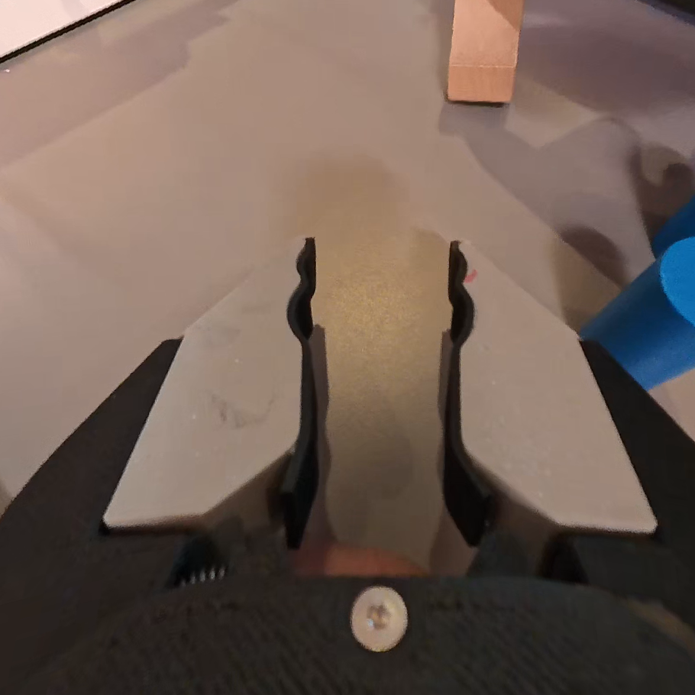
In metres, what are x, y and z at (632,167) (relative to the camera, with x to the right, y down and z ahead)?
(0.129, -0.082, 0.197)

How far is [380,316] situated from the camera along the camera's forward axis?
0.180 meters

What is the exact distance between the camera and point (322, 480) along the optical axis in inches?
6.40

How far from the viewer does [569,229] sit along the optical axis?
18.8 cm

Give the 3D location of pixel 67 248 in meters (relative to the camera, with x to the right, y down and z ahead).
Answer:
(-0.111, -0.042, 0.196)

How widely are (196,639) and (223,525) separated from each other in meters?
0.016

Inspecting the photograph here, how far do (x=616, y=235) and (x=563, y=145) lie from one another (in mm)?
51

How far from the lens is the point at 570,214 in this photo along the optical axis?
0.191 meters

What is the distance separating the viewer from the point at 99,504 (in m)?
0.071

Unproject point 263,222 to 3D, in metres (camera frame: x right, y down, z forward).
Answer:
(-0.034, -0.054, 0.196)

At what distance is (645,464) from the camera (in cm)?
7.0

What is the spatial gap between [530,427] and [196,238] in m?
0.160

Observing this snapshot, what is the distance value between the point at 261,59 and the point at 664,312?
21.8cm

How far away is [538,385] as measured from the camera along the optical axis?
0.271 feet

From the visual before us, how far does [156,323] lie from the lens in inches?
7.23

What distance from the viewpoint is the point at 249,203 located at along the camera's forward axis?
0.200 metres
